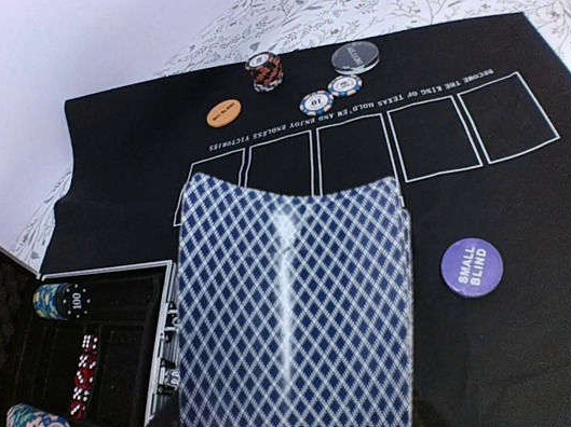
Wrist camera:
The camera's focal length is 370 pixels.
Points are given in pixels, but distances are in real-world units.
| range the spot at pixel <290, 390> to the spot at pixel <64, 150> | 62cm |
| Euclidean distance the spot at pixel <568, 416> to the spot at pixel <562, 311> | 7cm |
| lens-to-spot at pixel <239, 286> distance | 8cm |
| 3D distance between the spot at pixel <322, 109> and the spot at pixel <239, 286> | 34cm |
